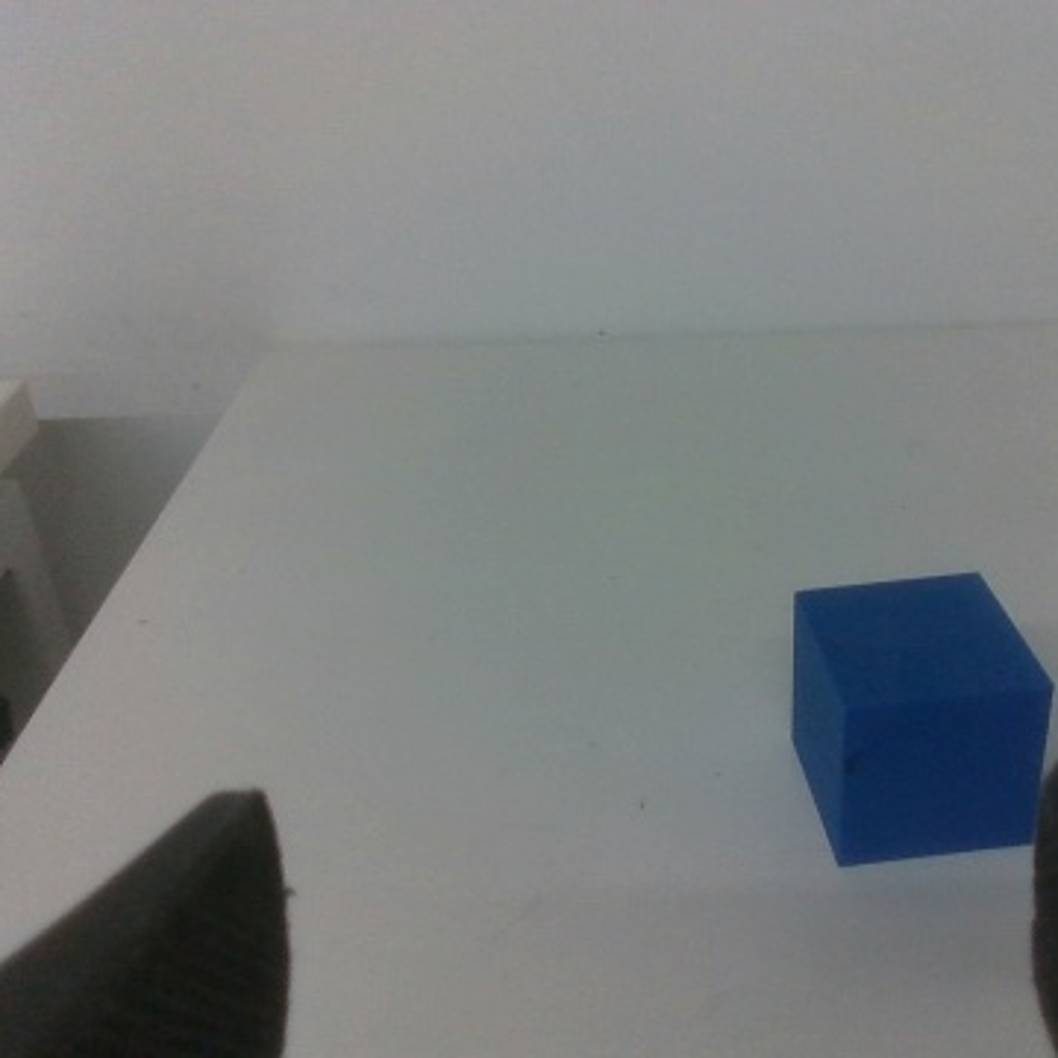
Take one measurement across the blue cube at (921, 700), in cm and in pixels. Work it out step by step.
True span ~ 6.8 cm
Endpoints: (909, 583), (937, 852)
Span in pixels = sqrt((937 - 909)**2 + (852 - 583)**2) = 270 px
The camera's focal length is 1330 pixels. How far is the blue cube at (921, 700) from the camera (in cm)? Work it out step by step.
Distance = focal length * true span / span in pixels = 1330 * 6.8 / 270 = 33.5 cm
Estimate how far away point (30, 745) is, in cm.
39.6
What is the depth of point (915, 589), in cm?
34.5
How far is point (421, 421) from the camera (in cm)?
57.8
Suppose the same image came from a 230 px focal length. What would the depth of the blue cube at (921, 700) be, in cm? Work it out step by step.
Distance = focal length * true span / span in pixels = 230 * 6.8 / 270 = 5.8 cm
